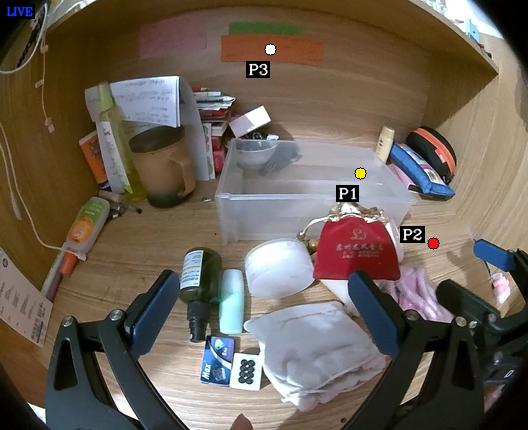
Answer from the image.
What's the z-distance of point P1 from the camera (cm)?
36.6 centimetres.
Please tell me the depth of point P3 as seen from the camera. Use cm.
30.3 centimetres.
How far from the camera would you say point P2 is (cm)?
25.4 centimetres.
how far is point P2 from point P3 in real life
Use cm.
46.4 centimetres.
